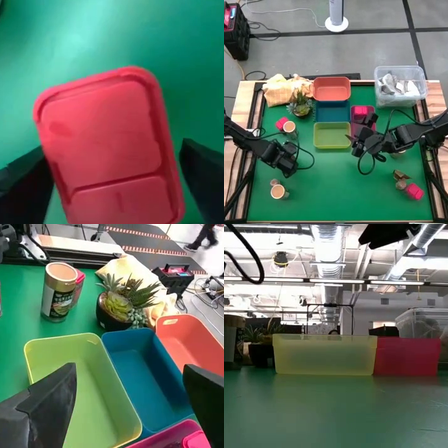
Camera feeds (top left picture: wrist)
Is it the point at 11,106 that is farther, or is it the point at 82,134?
the point at 11,106

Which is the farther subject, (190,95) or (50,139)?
(190,95)

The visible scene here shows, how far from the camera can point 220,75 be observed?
0.551ft

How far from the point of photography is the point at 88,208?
0.089m

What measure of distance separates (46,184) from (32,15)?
12.9 cm

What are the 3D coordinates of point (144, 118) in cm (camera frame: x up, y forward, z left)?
(-0.3, 8.2, -1.3)

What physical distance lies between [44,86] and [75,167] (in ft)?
0.334

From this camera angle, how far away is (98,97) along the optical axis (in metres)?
0.080

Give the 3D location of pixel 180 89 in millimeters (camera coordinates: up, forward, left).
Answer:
(17, 170, -54)

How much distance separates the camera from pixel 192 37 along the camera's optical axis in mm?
161

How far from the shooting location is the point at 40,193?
0.078m

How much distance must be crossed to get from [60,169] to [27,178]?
0.019 metres

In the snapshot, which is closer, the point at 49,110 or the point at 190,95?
the point at 49,110

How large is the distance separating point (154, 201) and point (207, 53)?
0.407 ft

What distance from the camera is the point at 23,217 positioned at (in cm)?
6.6

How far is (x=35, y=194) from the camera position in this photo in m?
0.074

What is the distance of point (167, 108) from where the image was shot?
0.173 meters

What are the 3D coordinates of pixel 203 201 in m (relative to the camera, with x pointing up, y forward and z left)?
(-0.036, 0.087, -0.037)

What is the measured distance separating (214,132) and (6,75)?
177 mm

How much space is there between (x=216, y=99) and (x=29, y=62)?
15.2cm

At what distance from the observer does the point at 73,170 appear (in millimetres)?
85
